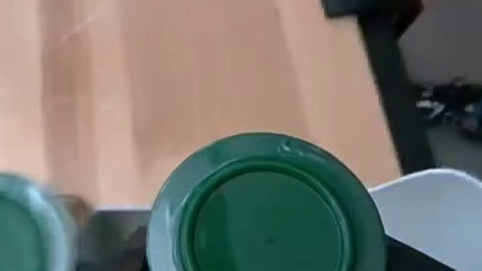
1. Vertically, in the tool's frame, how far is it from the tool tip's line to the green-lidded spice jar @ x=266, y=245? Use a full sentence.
On the wrist cam picture, the green-lidded spice jar @ x=266, y=245 is away from where the fingers aim, vertically, by 0.6 inches up.
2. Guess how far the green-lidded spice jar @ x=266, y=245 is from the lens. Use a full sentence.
Seen from the camera, the green-lidded spice jar @ x=266, y=245 lies at a depth of 3.1 inches.
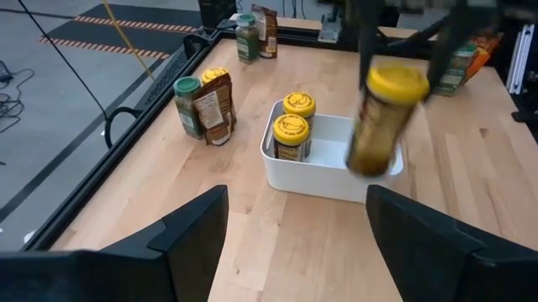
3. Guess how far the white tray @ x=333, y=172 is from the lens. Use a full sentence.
Seen from the camera, the white tray @ x=333, y=172 lies at a depth of 14.3 inches.
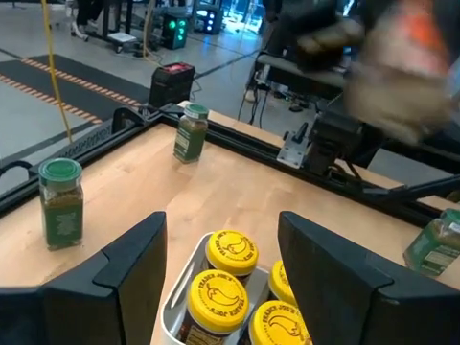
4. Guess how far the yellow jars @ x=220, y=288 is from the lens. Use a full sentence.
Seen from the camera, the yellow jars @ x=220, y=288 lies at a depth of 9.7 inches.
